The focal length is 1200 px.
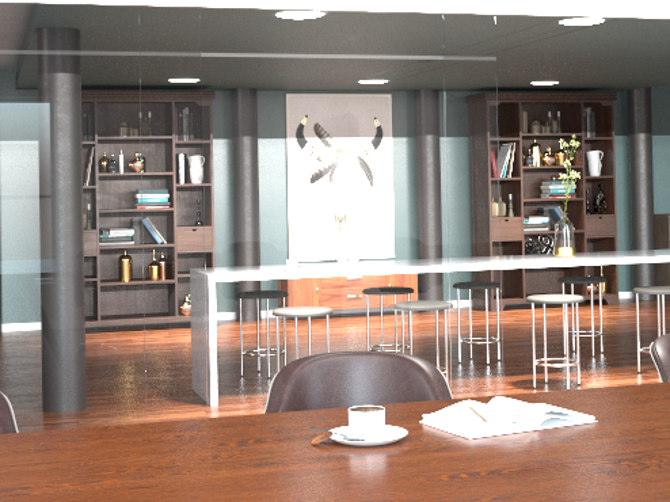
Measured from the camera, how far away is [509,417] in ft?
7.22

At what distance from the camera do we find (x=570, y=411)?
234cm

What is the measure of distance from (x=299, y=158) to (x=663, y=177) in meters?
7.87

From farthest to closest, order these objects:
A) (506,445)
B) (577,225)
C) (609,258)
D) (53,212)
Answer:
(577,225), (609,258), (53,212), (506,445)

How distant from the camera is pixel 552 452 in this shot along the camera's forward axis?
2.04 metres

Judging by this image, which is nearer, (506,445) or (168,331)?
(506,445)

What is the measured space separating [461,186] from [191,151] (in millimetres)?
1154

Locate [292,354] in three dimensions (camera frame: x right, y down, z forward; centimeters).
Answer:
(-17, 41, 488)

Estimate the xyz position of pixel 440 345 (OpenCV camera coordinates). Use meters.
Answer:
(0.44, 0.39, 5.06)

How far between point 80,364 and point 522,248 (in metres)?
6.89

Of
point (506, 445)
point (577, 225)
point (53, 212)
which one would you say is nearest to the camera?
point (506, 445)

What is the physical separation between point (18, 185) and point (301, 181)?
3.62ft

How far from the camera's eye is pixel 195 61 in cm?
471

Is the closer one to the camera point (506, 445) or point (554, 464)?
point (554, 464)

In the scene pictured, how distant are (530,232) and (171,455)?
30.0 ft

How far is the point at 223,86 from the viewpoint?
4747mm

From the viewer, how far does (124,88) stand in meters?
4.64

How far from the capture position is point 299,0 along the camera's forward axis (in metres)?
4.80

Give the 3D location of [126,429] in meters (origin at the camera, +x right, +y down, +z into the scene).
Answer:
(-0.40, 0.34, 2.33)

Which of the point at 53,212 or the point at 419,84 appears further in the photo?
the point at 419,84

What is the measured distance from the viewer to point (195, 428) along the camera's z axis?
232 cm

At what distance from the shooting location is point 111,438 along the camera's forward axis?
224 cm

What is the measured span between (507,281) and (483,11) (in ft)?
21.3
